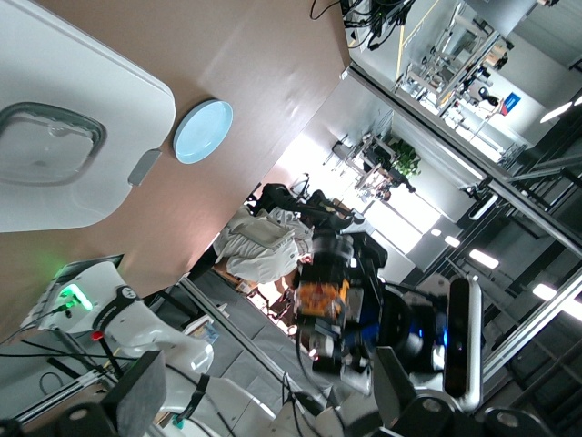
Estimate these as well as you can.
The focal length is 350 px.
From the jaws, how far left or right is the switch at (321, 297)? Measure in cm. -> 3.3 centimetres to the right.
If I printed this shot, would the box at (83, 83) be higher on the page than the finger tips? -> Yes.
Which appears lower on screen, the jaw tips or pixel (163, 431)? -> Pixel (163, 431).
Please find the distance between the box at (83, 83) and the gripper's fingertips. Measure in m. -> 0.358 metres.
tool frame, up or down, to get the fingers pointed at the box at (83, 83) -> Up.
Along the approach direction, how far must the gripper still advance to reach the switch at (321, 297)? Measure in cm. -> 13.3 centimetres.
